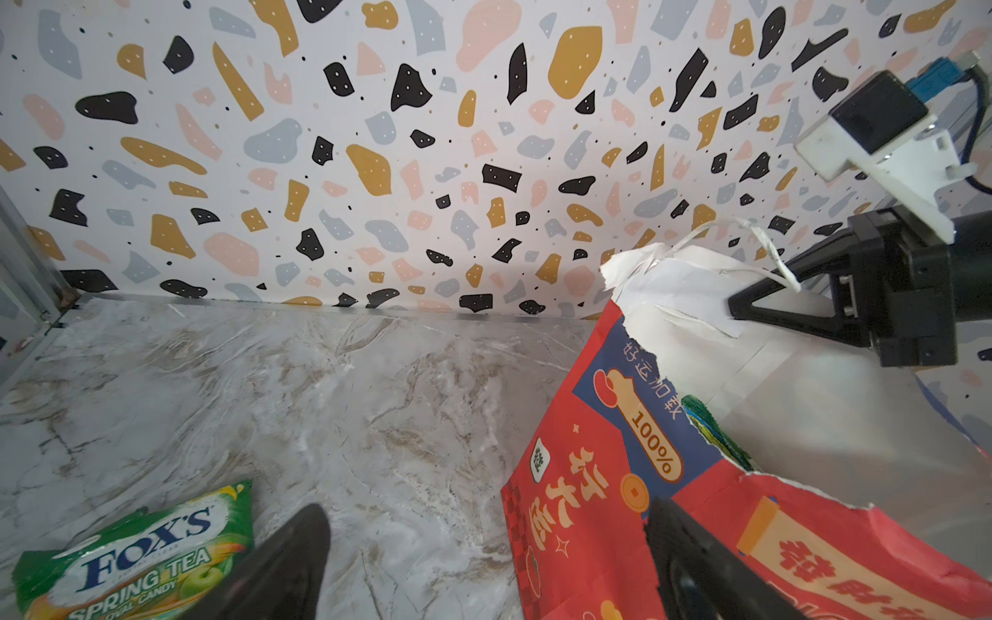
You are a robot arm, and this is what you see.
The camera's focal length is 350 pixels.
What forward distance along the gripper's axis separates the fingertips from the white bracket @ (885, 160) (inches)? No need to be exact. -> 6in ahead.
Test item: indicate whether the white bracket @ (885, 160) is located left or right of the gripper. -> It's right for the white bracket @ (885, 160).
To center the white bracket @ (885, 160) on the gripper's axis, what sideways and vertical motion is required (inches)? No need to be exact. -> It's 9in right and 3in up in the gripper's frame.
